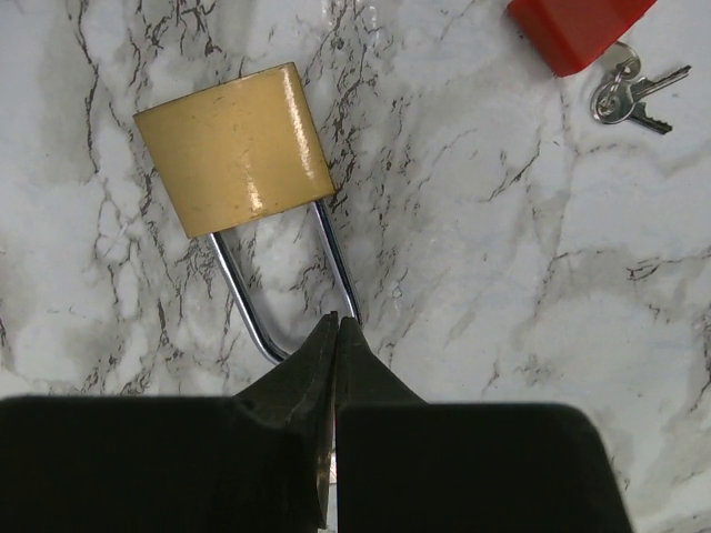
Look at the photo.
Q1. The point at (374, 137) is how far from the camera? Give it in centimeters.
A1. 15.9

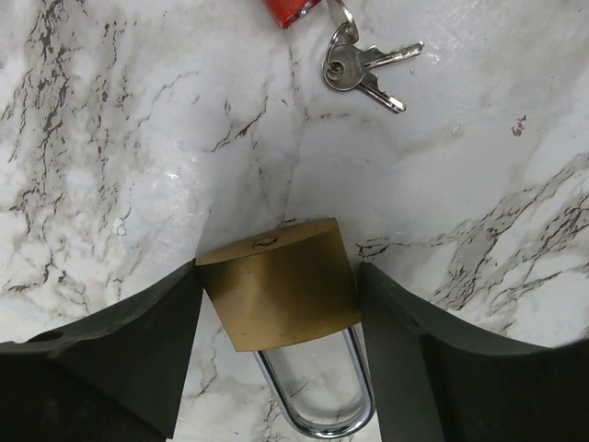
Q2. The point at (30, 229) is how far from the camera? Give it in centimeters.
A2. 14.5

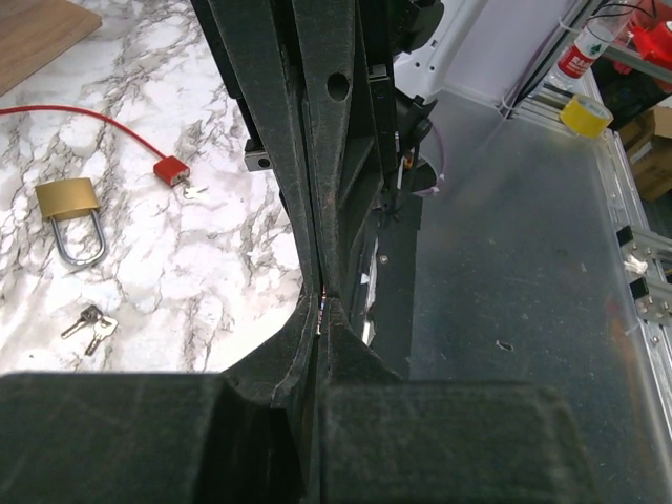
Q3. The point at (26, 270) is how far from the camera? Give it in centimeters.
A3. 42.7

